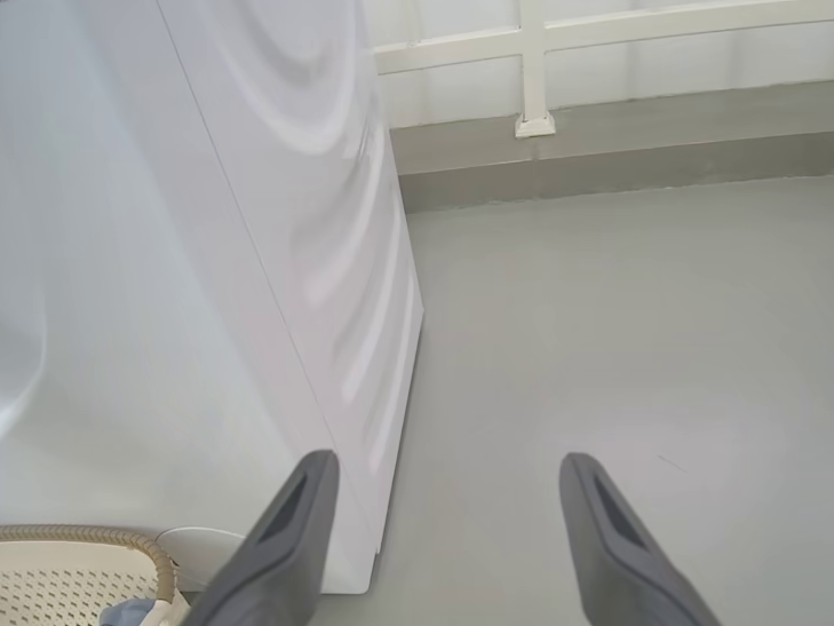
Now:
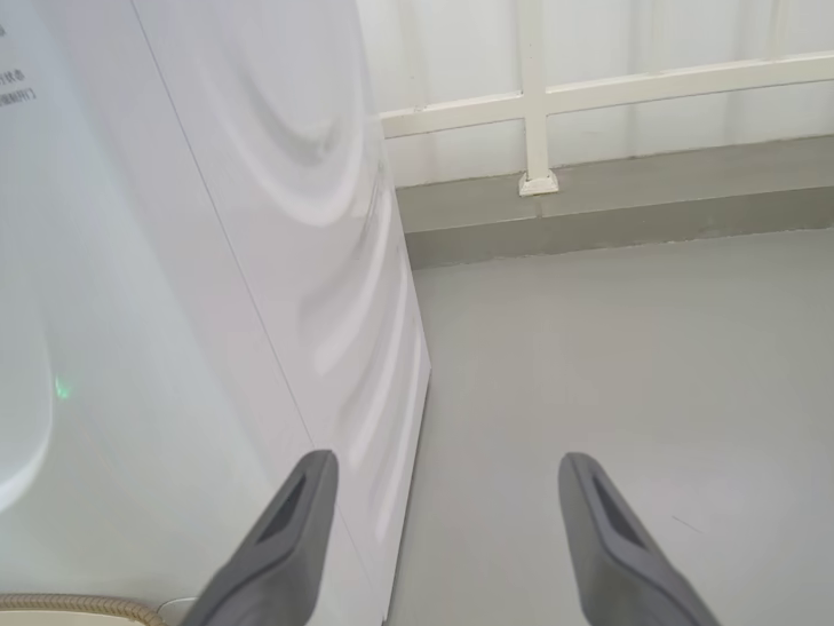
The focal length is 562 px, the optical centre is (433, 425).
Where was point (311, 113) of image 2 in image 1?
[302, 34]
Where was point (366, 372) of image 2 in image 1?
[359, 309]
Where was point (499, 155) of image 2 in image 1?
[495, 95]
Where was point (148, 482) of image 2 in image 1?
[143, 408]
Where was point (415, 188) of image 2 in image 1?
[409, 129]
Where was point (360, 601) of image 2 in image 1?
[354, 532]
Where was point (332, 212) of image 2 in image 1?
[324, 140]
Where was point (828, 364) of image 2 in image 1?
[819, 310]
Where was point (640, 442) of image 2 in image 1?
[630, 385]
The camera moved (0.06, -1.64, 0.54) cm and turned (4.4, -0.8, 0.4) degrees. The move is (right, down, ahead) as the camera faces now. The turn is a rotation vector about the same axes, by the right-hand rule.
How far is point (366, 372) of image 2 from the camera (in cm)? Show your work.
Same point in image 1: (359, 309)
Lens distortion: small
With the camera's turn undone = (359, 309) rotated by (-4.4, 0.8, -0.4) degrees = (367, 354)
Disparity in y = 354 - 372 = -18 px
Pixels from centre = 354 - 425 = -71 px
Depth = (focal length · move down - pixels from centre · move ahead) / disparity = (562 · (-1.64) - (-71) · 0.54) / (-18) = (-921.68 - (-38.34)) / (-18) = -883.34 / (-18) = 49.1 cm
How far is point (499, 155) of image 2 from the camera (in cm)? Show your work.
Same point in image 1: (495, 95)
Lens distortion: small
With the camera's turn undone = (495, 95) rotated by (-4.4, 0.8, -0.4) degrees = (498, 150)
Disparity in y = 150 - 155 = -5 px, too small to triangulate
Depth ≈ 111.0 cm
